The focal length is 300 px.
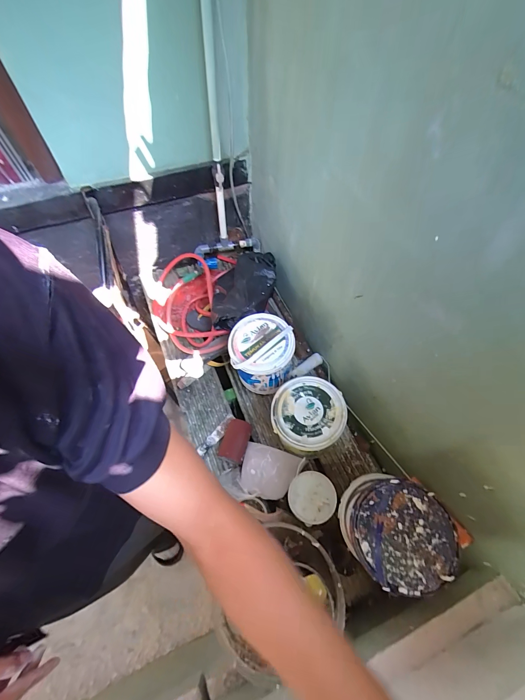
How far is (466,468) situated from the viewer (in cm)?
53.2

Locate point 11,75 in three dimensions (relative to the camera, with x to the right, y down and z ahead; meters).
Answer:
(-0.523, -0.571, 0.635)

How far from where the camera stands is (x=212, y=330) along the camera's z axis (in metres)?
0.957

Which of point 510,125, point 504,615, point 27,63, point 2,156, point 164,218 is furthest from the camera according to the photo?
point 164,218

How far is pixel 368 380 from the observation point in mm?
760

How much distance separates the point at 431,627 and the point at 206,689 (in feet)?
1.748

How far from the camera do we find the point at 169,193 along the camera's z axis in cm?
92.8

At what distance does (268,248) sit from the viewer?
114.1 centimetres

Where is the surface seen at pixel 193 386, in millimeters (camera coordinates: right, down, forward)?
(-217, 115, 965)

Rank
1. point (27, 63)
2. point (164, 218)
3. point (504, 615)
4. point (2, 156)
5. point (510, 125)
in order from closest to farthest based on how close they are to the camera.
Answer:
point (510, 125), point (504, 615), point (27, 63), point (2, 156), point (164, 218)

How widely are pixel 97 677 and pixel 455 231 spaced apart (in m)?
1.669

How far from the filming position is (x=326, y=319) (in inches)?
32.04

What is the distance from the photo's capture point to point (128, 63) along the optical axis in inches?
27.41

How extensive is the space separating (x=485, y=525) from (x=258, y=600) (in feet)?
1.614

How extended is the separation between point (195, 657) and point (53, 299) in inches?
55.12

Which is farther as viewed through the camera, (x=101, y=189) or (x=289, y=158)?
(x=289, y=158)

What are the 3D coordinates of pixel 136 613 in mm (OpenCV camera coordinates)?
(-466, 973, 1126)

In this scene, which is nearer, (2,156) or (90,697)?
(2,156)

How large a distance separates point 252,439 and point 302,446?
0.782ft

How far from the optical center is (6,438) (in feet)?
0.583

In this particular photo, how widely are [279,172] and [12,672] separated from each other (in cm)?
123.8

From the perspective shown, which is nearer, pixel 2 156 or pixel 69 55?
pixel 69 55

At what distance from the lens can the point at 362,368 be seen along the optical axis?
76.8 cm
